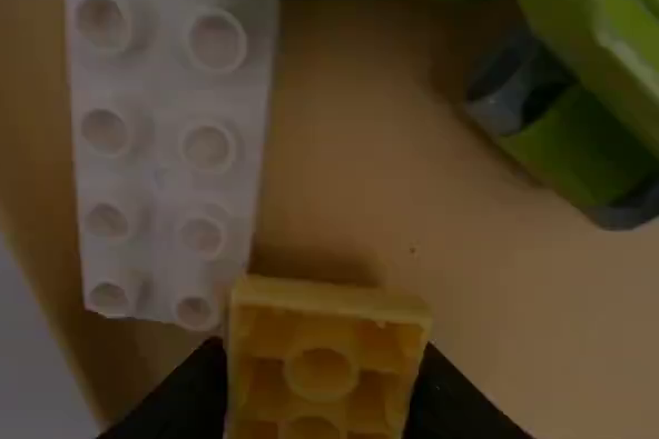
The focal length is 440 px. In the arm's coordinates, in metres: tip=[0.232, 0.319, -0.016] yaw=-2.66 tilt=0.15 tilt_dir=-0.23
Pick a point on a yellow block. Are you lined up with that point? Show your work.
Yellow block: pixel (324, 371)
Spot straight below the gripper: (314, 358)
Offset right in the image ≈ 0.003 m
Offset up in the image ≈ 0.015 m (measured parallel to the ground, though from here the point appears below the landing spot)
Image right, in the arm's axes = (cos(yaw), sin(yaw)) = (cos(-2.66), sin(-2.66)) = (-0.886, -0.463)
Image up, in the arm's axes = (-sin(yaw), cos(yaw)) = (0.463, -0.886)
Move = offset right · image right + offset up · image up = 0.003 · (-0.886, -0.463) + 0.015 · (0.463, -0.886) = (0.004, -0.015) m
New position = tip + move = (0.232, 0.319) + (0.004, -0.015) = (0.236, 0.304) m
Distance to move = √(0.004² + (-0.015)²) = 0.016 m
Lined up (within 0.02 m)? 0.016 < 0.02, so yes
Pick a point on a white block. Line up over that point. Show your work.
White block: pixel (165, 147)
Spot straight below the gripper: (314, 358)
Offset right in the image ≈ -0.026 m
Offset up in the image ≈ 0.048 m
Image right, in the arm's axes = (cos(yaw), sin(yaw)) = (cos(-2.66), sin(-2.66)) = (-0.886, -0.463)
Image up, in the arm's axes = (-sin(yaw), cos(yaw)) = (0.463, -0.886)
Move = offset right · image right + offset up · image up = -0.026 · (-0.886, -0.463) + 0.048 · (0.463, -0.886) = (0.045, -0.030) m
New position = tip + move = (0.232, 0.319) + (0.045, -0.030) = (0.277, 0.289) m
Distance to move = √(0.045² + (-0.030)²) = 0.054 m
Lined up to begin with (within 0.02 m)? 0.054 ≥ 0.02, so no
